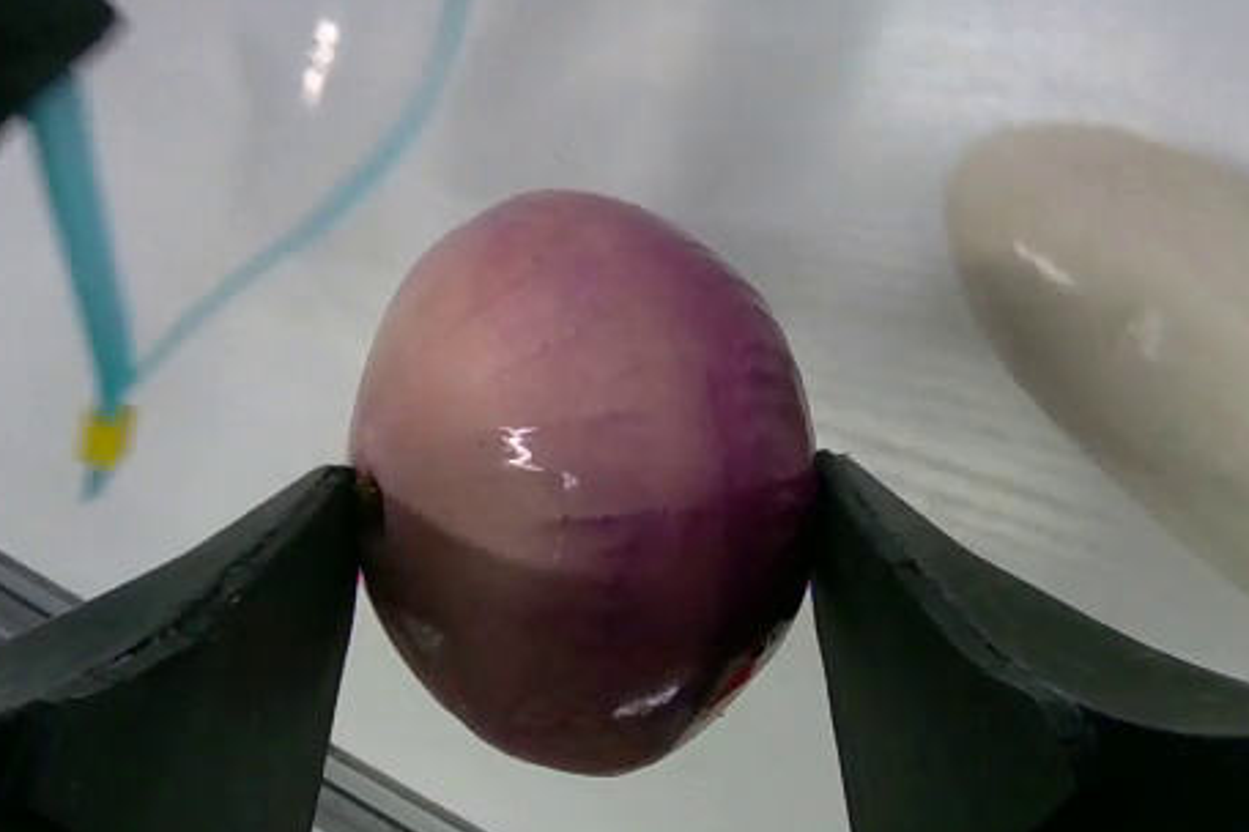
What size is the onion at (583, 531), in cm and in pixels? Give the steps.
True span ≈ 7.0 cm
Endpoints: (583, 195), (583, 773)
Apparent span = 773 − 195 = 578 px
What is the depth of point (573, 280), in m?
0.125
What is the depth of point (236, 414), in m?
0.399
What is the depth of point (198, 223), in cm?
39.6
